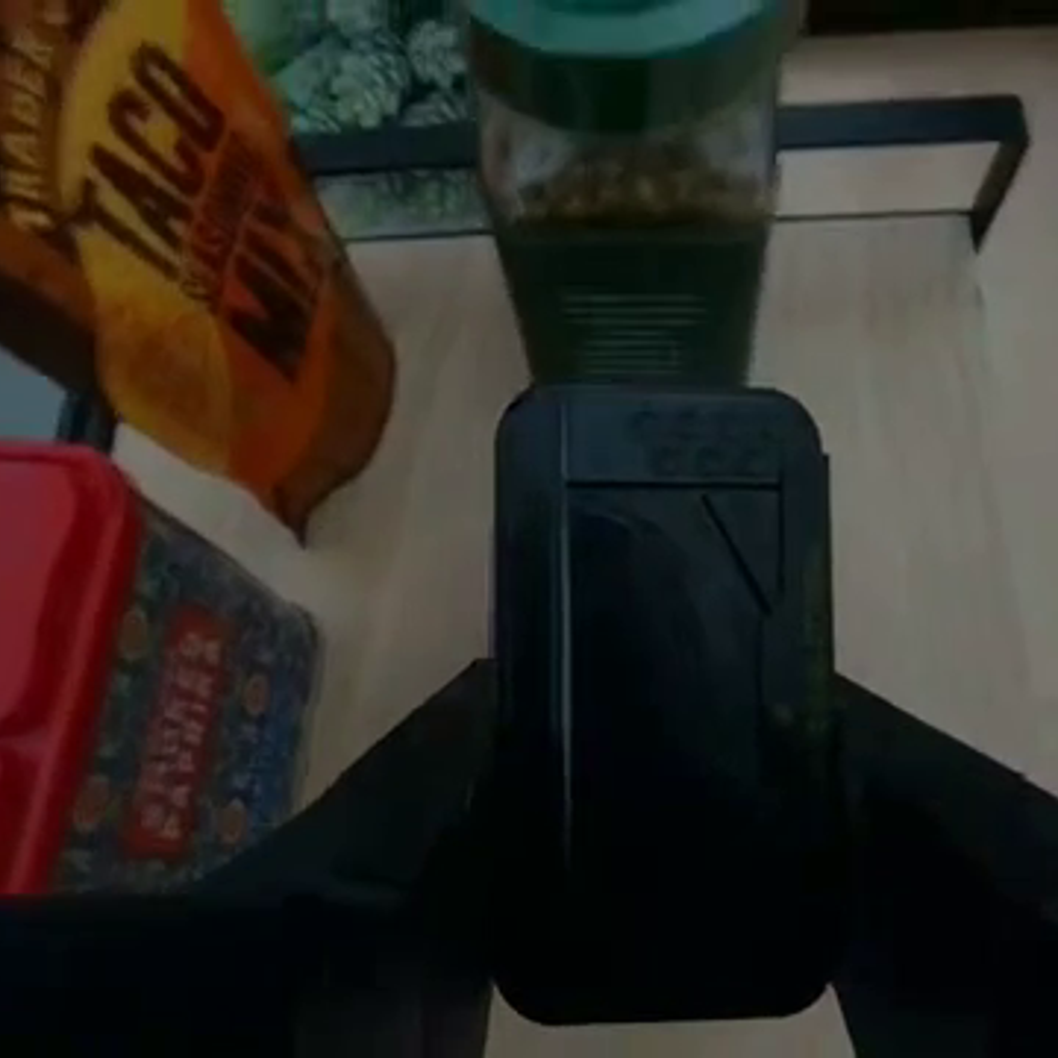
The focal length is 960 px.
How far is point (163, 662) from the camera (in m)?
0.127
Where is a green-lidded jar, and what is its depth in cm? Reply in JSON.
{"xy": [627, 86], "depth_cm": 11.0}
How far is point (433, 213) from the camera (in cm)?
20.2
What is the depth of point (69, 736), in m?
0.110
